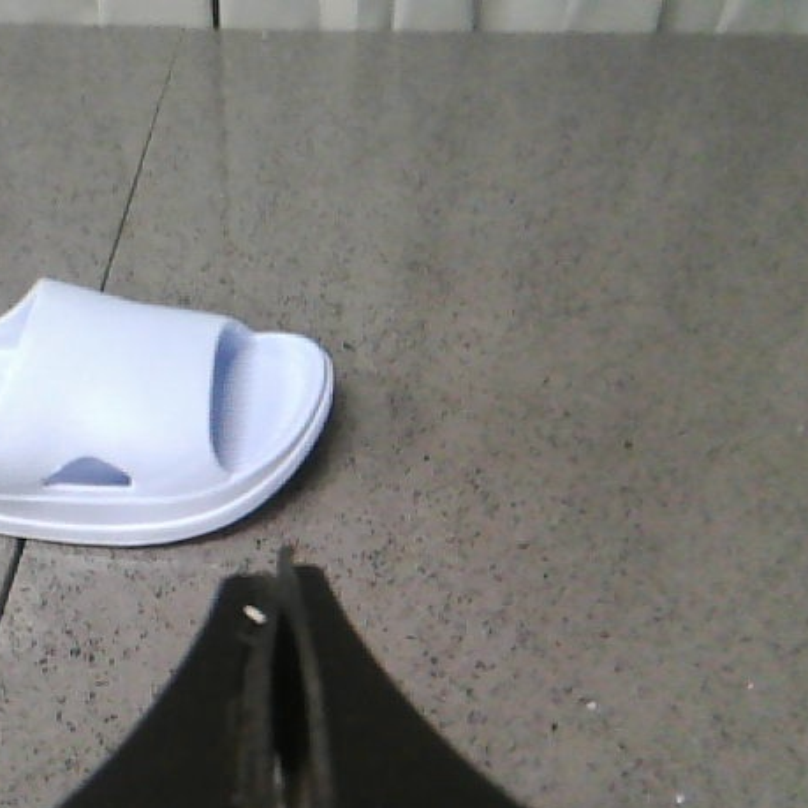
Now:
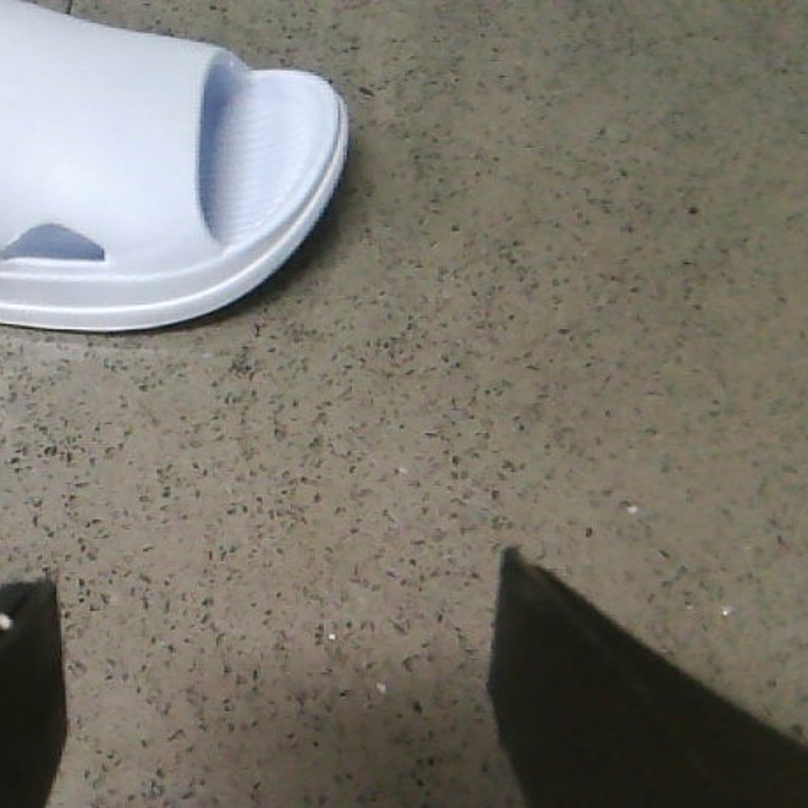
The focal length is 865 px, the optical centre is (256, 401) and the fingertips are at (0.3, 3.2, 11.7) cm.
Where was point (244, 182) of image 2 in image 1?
[247, 420]
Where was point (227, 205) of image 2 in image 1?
[234, 439]
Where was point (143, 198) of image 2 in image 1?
[165, 433]
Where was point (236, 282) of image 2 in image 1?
[241, 503]
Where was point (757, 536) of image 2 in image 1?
[703, 730]
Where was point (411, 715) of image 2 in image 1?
out of view
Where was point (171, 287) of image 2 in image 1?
[185, 508]
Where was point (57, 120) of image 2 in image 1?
[98, 374]
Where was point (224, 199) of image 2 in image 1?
[231, 435]
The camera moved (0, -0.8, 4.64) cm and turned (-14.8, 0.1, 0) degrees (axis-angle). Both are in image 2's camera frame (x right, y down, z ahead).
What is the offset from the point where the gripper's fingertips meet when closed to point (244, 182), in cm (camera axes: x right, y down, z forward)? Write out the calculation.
Same point in image 1: (247, 420)
Lens distortion: small, but the shift is too small to rely on once the turn is undone
Depth by eye ≈ 28.4 cm
Right of the camera = (x − centre x) × depth / focal length = (244 − 256) × 28.4 / 865 = -0.4 cm
Down from the camera = (y − centre y) × depth / focal length = (182 − 401) × 28.4 / 865 = -7.2 cm
From the fingertips = (right, down, depth) − fingertips = (-0.4, -7.2, 28.4) − (0.3, 3.2, 11.7) = (-0.7, -10.4, 16.7) cm
Would closing now pinch that exact spot? no
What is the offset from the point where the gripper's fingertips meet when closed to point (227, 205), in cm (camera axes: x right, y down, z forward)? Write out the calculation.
Same point in image 1: (234, 439)
Lens distortion: small
Without the rotation = (234, 439) rotated by (14.8, -0.1, 0) degrees = (232, 213)
Disparity in y = 213 − 205 = 8 px, too small to triangulate
Depth by eye ≈ 27.7 cm
Right of the camera = (x − centre x) × depth / focal length = (227 − 256) × 27.7 / 865 = -0.9 cm
Down from the camera = (y − centre y) × depth / focal length = (205 − 401) × 27.7 / 865 = -6.3 cm
From the fingertips = (right, down, depth) − fingertips = (-0.9, -6.3, 27.7) − (0.3, 3.2, 11.7) = (-1.2, -9.5, 16.0) cm
Would closing now pinch that exact spot? no
